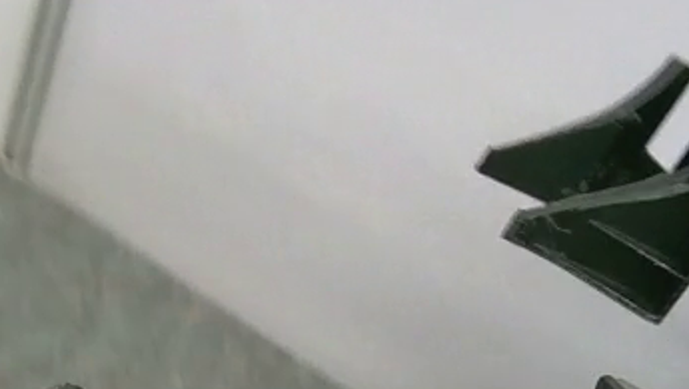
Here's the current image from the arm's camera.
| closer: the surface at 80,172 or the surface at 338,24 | the surface at 338,24 |
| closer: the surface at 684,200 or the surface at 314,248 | the surface at 684,200 |
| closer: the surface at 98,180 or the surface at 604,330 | the surface at 604,330 |
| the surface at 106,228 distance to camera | 102.1 centimetres |
